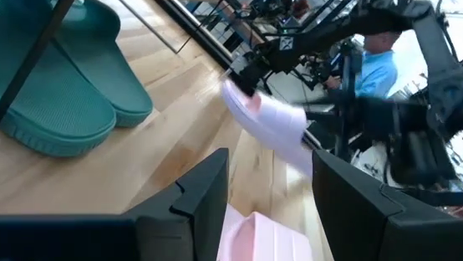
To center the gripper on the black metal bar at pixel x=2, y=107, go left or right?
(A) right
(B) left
B
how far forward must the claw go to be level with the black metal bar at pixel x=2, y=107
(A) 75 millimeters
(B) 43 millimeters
A
